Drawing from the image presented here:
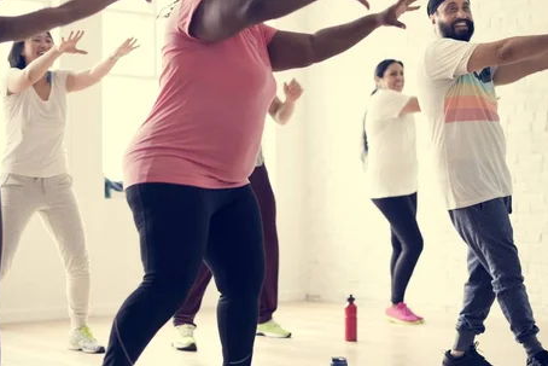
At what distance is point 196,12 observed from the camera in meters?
2.49

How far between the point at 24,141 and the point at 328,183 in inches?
142

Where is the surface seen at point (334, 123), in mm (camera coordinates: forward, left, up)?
(7766, -511, 496)

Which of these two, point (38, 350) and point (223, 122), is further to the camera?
point (38, 350)

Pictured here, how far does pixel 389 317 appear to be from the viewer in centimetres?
603

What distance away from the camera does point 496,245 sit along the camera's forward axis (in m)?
3.54

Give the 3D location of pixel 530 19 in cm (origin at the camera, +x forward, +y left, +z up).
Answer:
(623, -174, 110)

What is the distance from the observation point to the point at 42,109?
185 inches

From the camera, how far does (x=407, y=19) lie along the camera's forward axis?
7179mm

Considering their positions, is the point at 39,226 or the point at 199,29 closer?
the point at 199,29

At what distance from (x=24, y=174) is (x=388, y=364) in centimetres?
197

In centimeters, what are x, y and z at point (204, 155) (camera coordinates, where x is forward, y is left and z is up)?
(255, 19, 8)

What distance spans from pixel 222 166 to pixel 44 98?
2.39m

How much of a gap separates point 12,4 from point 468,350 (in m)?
4.35

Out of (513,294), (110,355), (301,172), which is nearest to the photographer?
(110,355)

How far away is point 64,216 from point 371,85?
3506 mm

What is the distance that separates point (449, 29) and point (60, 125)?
2112mm

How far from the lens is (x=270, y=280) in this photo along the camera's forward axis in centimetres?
505

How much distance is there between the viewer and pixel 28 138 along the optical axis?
462 cm

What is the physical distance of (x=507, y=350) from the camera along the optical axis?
471 cm

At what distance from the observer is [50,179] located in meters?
4.61

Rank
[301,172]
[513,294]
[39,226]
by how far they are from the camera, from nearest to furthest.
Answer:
1. [513,294]
2. [39,226]
3. [301,172]

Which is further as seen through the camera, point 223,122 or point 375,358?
point 375,358
